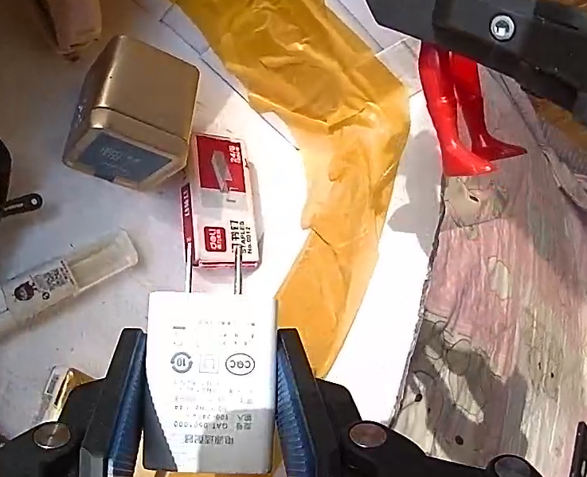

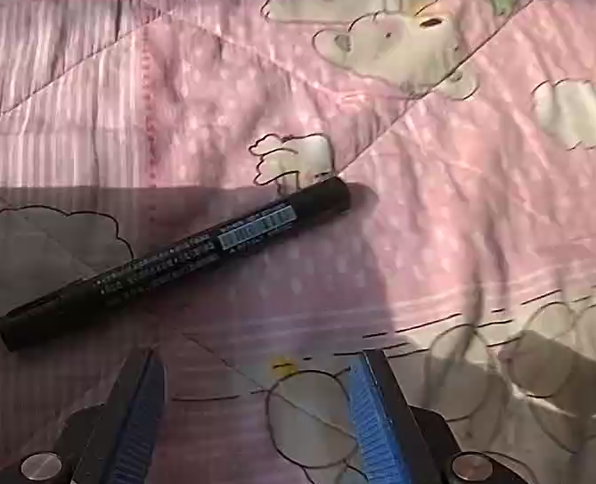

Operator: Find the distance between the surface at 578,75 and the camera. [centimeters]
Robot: 27.2cm.
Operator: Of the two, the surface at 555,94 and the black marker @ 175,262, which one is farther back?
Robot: The surface at 555,94.
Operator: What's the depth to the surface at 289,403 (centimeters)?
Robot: 17.8cm.
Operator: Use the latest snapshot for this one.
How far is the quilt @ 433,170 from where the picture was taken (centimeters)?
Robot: 22.6cm.
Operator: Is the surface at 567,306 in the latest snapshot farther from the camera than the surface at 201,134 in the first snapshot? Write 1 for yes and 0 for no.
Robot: 0
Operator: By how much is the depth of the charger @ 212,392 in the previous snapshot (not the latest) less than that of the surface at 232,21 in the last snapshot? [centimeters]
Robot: 13.9cm.
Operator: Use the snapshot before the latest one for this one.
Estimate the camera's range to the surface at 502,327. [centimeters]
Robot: 48.1cm.
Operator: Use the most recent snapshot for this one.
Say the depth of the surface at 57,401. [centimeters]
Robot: 16.5cm.
